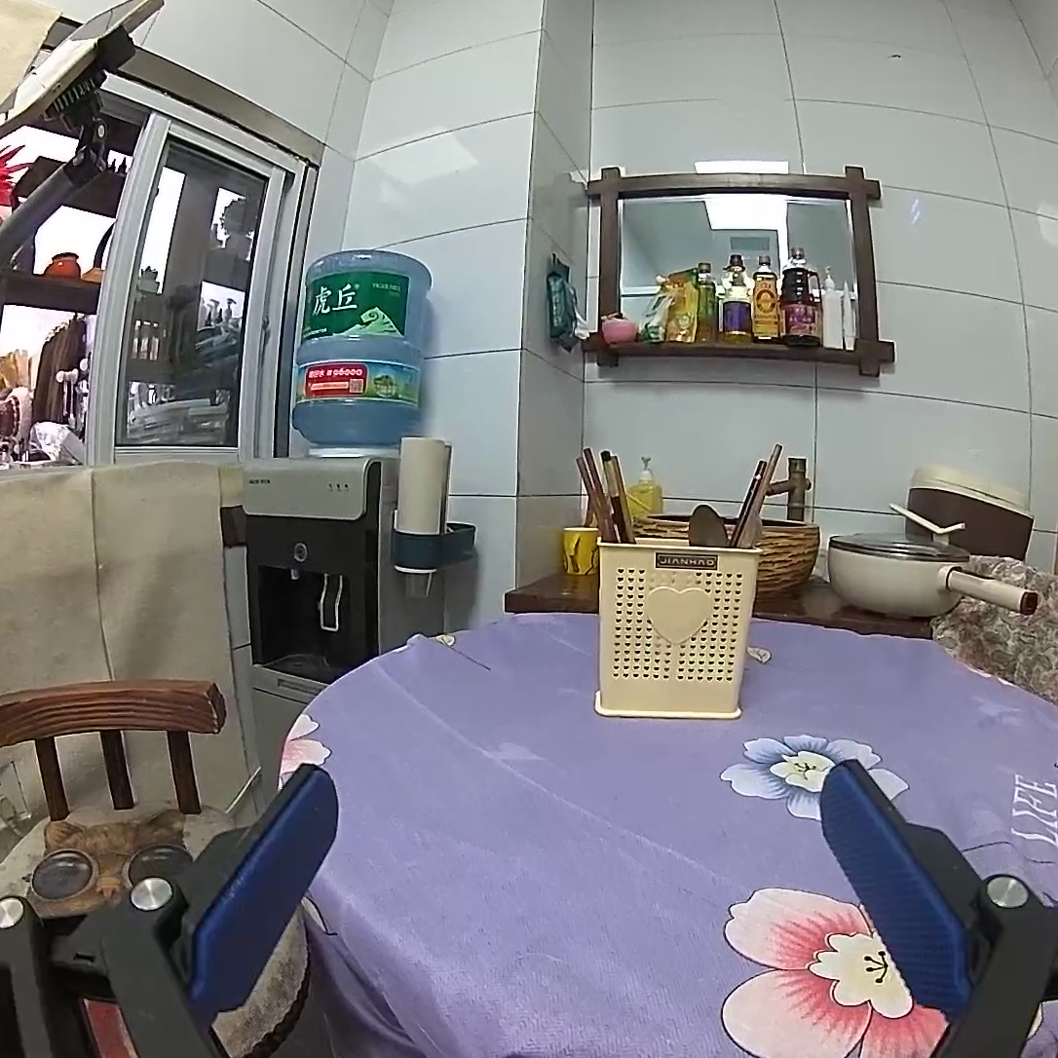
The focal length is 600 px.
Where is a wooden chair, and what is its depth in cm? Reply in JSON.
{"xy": [111, 733], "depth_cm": 44.7}
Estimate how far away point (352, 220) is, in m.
1.20
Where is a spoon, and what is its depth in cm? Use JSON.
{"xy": [707, 525], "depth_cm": 54.3}
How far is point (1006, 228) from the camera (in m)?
1.07
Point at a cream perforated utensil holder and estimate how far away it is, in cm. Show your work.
Position in the image: (673, 627)
Endpoints: (600, 629), (747, 633)
Size in pixels = √((747 - 600)² + (633 - 629)²) = 147 px
Physical size ≈ 13.1 cm
Distance = focal length × physical size / size in pixels = 600 × 13.1 / 147 = 53.5 cm
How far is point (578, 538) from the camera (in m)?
1.39
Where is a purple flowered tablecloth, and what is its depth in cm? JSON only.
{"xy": [579, 840], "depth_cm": 33.3}
